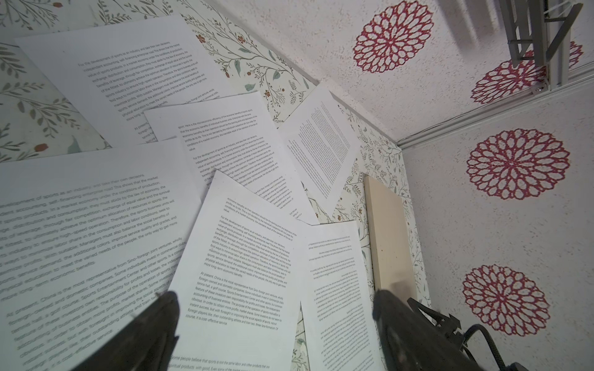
Measure how much further back the spot at pixel x=427, y=210 is relative to the spot at pixel x=167, y=173. [centimeters] Just the number. 52
Measure how much further back the spot at pixel x=125, y=42 is relative to the spot at pixel x=93, y=253. [centimeters] Just the number. 7
Measure how much further back the spot at pixel x=312, y=139 is relative to the spot at pixel x=180, y=346. [centimeters] Just the number. 25
Can you tell how far the spot at pixel x=368, y=40 is from the camera (centimeters)? Just the number. 50
Could you tell me how far apart the spot at pixel x=93, y=253 and the spot at pixel x=427, y=210 really are (centimeters)? Just the number. 94
